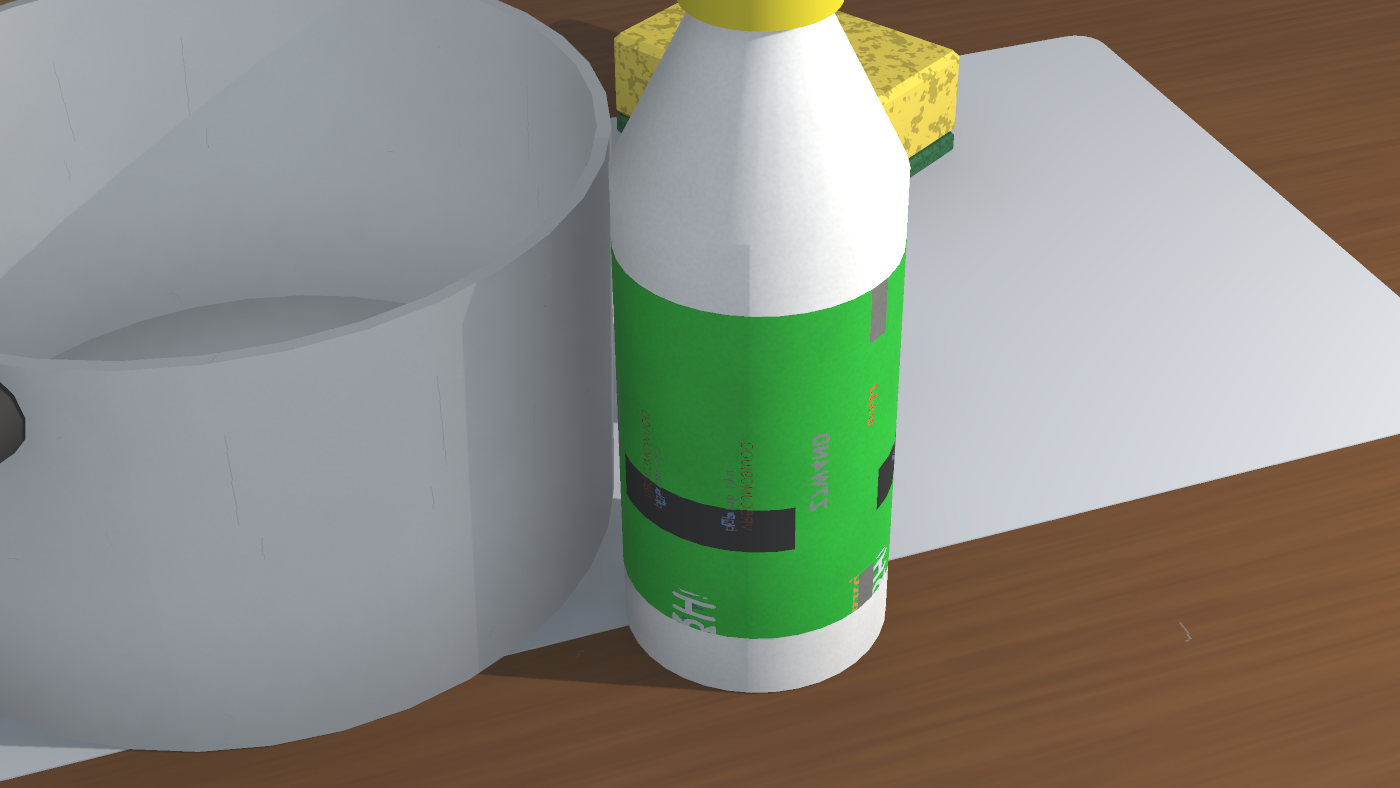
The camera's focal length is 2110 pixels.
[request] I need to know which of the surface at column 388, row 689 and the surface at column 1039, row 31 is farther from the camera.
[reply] the surface at column 1039, row 31
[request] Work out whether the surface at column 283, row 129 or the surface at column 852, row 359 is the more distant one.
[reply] the surface at column 283, row 129
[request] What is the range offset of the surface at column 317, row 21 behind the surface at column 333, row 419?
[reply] 12.5 centimeters
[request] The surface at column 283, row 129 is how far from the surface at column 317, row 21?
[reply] 3.2 centimeters
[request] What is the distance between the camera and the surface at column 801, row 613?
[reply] 42.3 centimeters
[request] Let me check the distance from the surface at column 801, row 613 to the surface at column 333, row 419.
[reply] 10.4 centimeters
